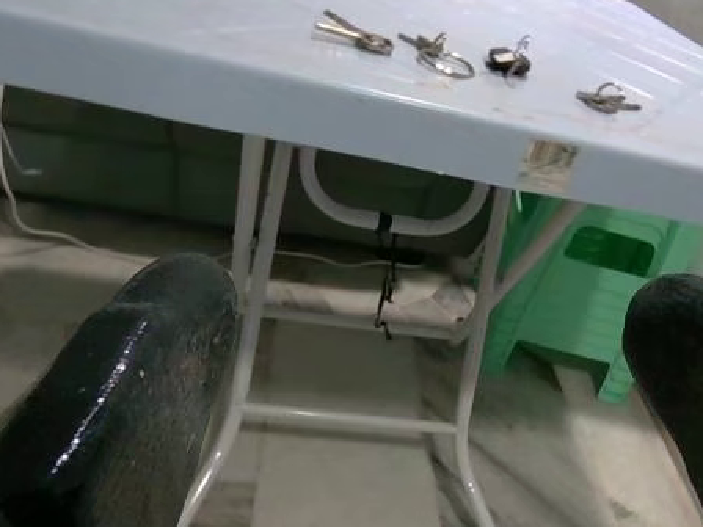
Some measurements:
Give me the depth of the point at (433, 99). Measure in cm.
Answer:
Maybe 37 cm.
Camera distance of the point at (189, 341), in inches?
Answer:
3 in or so.
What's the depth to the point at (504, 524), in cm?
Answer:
99 cm from the camera.
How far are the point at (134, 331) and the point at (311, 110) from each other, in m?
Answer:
Around 0.30 m.
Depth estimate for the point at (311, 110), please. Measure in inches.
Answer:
14 in.
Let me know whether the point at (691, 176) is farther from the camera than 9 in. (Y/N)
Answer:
Y.
